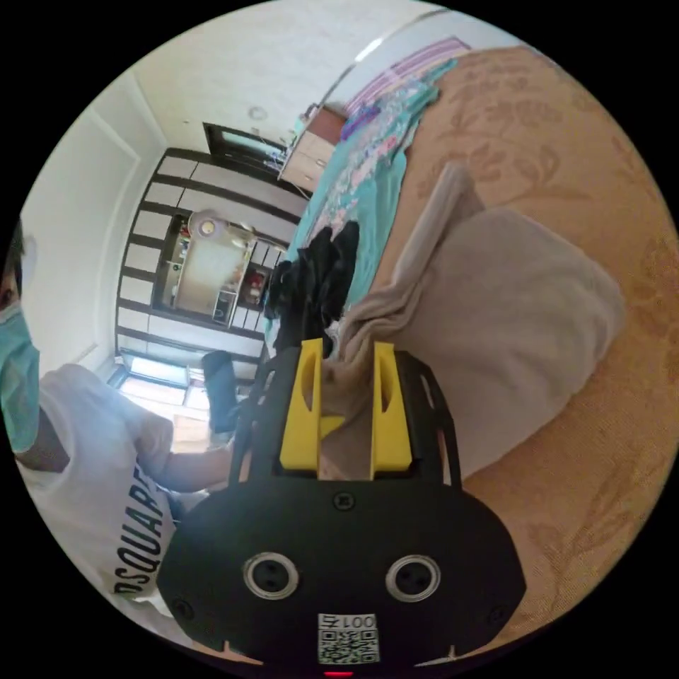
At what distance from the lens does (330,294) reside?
0.645m

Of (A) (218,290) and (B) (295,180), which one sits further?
(A) (218,290)

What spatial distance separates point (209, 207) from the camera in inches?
106.54

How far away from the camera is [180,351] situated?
3.459 m

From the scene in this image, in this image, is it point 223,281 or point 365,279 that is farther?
point 223,281

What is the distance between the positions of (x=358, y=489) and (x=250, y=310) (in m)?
4.499

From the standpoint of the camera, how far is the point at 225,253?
3.282 m

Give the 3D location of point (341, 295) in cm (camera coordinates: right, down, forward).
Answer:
(-0.6, -17.7, 63.5)

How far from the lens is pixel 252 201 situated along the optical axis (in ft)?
9.866

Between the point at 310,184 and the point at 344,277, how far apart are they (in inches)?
112.19

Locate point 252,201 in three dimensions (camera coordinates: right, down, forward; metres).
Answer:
(-1.757, -2.855, 3.003)

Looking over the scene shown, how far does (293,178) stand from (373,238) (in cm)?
289.3

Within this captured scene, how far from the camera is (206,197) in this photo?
101.90 inches

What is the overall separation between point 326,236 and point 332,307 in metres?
0.369

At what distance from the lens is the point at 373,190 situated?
22.84 inches

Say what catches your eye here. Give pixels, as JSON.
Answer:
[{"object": "mat", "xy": [601, 438]}, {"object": "shirt", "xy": [495, 311]}]

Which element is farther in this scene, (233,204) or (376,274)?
(233,204)

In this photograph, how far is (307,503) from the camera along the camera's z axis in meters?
0.044
